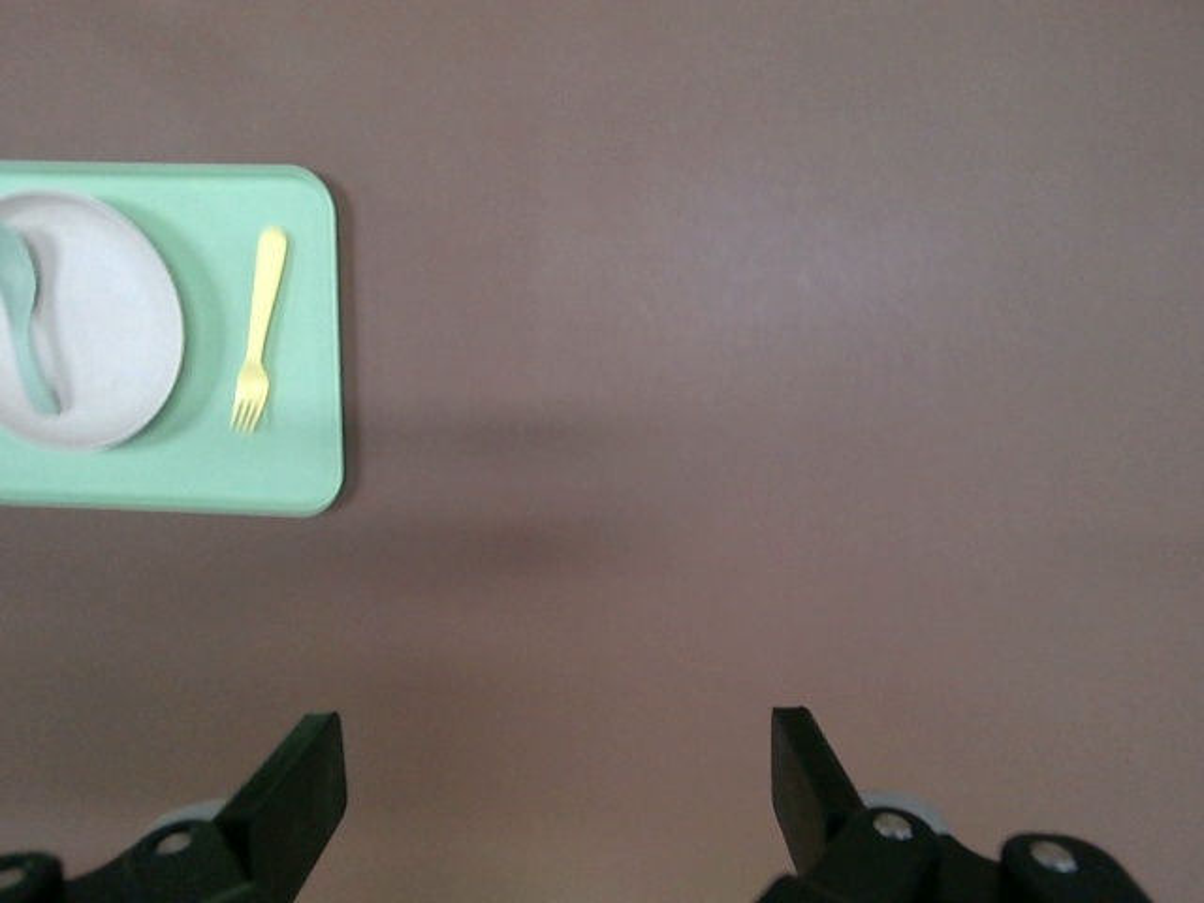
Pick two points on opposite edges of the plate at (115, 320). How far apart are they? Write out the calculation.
Physical size ≈ 19.6 cm
Edges: (92, 198), (92, 450)
Size in pixels = 450 - 198 = 252 px
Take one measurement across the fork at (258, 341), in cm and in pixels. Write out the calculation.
Physical size ≈ 16.2 cm
Edges: (245, 432), (276, 227)
Size in pixels = √((276 - 245)² + (432 - 227)²) = 207 px
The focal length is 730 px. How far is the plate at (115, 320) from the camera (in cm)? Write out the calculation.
Distance = focal length × physical size / size in pixels = 730 × 19.6 / 252 = 56.8 cm
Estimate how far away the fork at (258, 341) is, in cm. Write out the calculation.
Distance = focal length × physical size / size in pixels = 730 × 16.2 / 207 = 57.1 cm
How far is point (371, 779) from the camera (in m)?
0.63
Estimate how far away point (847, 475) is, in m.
0.56
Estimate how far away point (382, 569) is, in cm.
59.4
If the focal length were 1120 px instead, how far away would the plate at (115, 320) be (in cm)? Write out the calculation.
Distance = focal length × physical size / size in pixels = 1120 × 19.6 / 252 = 87.1 cm
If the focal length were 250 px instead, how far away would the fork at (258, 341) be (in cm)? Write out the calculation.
Distance = focal length × physical size / size in pixels = 250 × 16.2 / 207 = 19.6 cm
